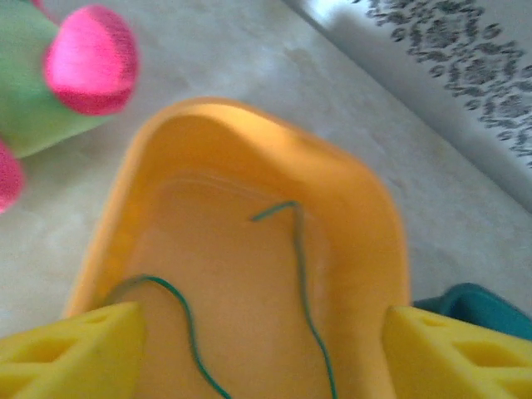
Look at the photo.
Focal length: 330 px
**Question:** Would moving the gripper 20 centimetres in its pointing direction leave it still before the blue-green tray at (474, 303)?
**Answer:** No

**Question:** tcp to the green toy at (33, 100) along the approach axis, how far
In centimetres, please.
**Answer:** ~6.8 centimetres

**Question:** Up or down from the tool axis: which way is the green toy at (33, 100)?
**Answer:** Up

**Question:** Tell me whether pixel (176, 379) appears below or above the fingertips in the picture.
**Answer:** Below

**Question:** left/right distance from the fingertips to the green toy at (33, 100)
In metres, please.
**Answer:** Left by 0.095 metres

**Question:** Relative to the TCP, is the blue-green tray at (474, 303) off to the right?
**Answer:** Yes

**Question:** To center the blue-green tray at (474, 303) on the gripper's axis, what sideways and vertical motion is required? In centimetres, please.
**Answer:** Right by 14.6 centimetres and down by 8.9 centimetres

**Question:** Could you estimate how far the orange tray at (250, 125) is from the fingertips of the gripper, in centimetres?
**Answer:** ~11.4 centimetres

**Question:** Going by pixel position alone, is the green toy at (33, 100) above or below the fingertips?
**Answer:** Above

